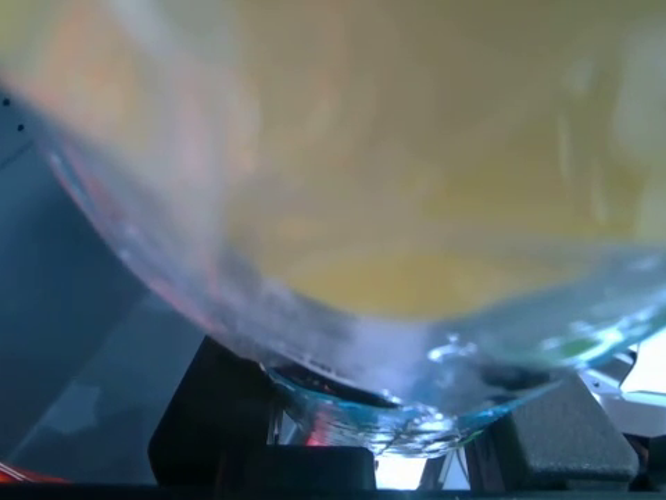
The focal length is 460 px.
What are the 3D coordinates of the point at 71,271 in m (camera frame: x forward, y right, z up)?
(0.297, -0.170, -0.014)

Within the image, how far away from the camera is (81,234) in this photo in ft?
1.029

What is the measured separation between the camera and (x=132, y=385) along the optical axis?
0.269 meters

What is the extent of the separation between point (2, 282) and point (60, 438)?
107 mm

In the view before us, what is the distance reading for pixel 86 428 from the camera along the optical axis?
0.252m

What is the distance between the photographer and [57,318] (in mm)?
278

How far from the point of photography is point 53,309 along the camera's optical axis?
11.05 inches

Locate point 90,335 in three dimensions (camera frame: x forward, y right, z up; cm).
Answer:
(27.7, -14.7, -5.2)

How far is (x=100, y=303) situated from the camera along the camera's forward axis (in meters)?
0.289

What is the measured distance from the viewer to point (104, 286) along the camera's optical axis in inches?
11.66

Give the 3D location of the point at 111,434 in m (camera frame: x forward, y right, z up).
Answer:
(0.255, -0.124, -0.103)

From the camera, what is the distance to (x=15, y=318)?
0.273m

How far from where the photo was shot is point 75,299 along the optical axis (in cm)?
28.7
